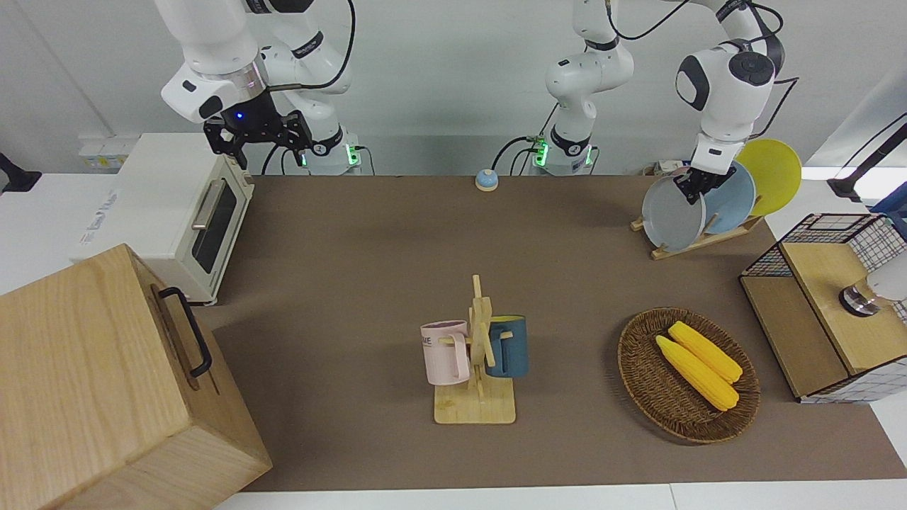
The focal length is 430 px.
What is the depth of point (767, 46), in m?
0.783
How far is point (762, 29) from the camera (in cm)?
79.9
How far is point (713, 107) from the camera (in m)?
0.780
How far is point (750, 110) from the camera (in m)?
0.747
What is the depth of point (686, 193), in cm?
96.1
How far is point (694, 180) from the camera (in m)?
0.934
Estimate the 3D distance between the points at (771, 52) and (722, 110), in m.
0.149
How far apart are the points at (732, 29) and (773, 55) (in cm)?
10.1
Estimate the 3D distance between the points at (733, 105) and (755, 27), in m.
0.188
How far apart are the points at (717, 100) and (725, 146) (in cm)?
9.7
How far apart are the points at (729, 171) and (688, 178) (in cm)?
9.4
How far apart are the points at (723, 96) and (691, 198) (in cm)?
29.8
